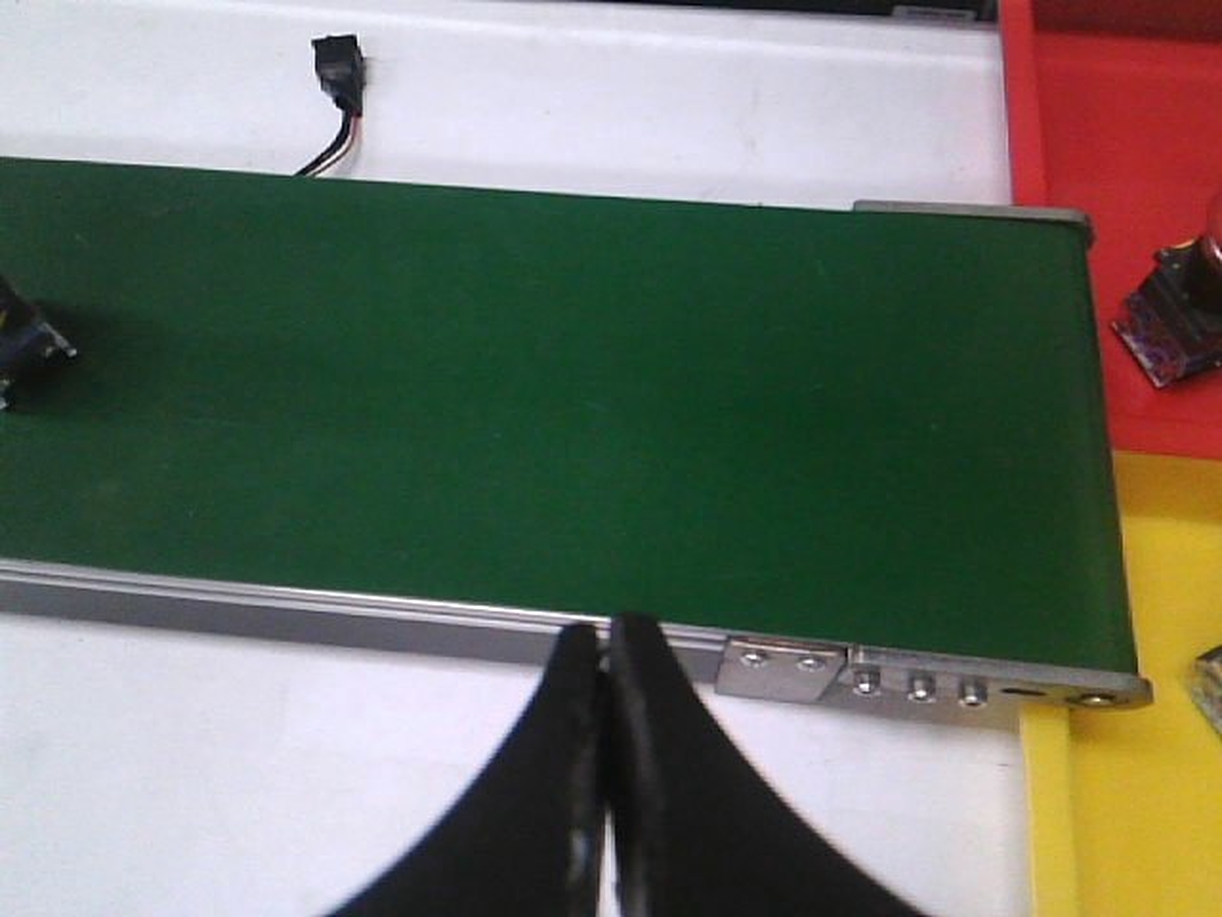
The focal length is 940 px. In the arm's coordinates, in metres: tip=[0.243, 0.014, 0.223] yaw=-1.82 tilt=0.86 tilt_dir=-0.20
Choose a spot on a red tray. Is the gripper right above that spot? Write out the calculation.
Red tray: at (1114, 85)
Where the gripper would land: (662, 826)
Offset right in the picture ≈ 0.216 m
Offset up in the picture ≈ 0.312 m
Picture right, in the arm's axes = (cos(yaw), sin(yaw)) = (cos(-1.82), sin(-1.82)) = (-0.247, -0.969)
Picture up, in the arm's axes = (-sin(yaw), cos(yaw)) = (0.969, -0.247)
Move = offset right × picture right + offset up × picture up = 0.216 × (-0.247, -0.969) + 0.312 × (0.969, -0.247) = (0.249, -0.286) m
Goal = tip + move = (0.243, 0.014) + (0.249, -0.286) = (0.492, -0.272) m
Distance to move = √(0.249² + (-0.286)²) = 0.379 m
Lined up (within 0.02 m)? 0.379 ≥ 0.02, so no
